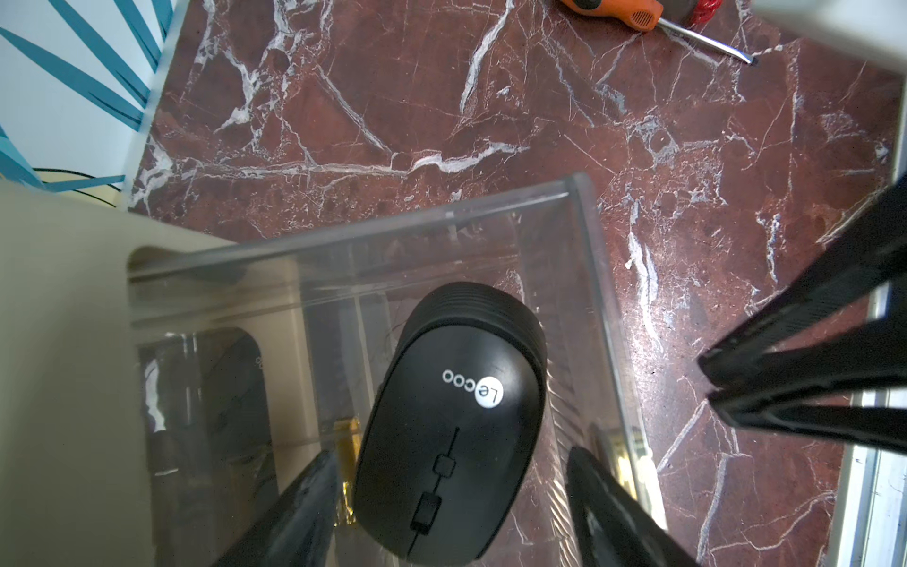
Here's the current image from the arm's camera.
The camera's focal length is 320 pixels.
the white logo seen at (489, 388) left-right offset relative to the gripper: Right 12 mm
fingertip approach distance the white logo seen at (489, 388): 15 mm
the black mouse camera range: 104 mm
